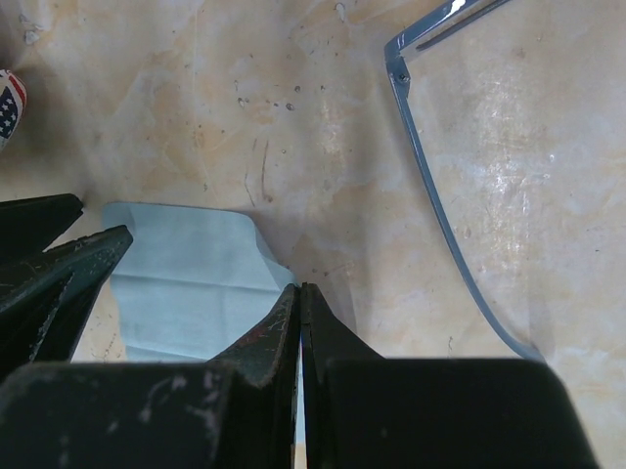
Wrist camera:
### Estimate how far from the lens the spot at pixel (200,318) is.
approx. 20.6cm

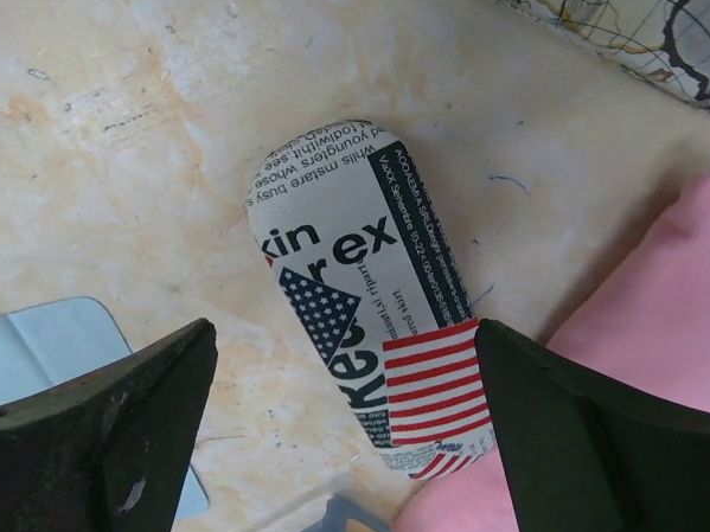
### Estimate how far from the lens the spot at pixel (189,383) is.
approx. 12.5cm

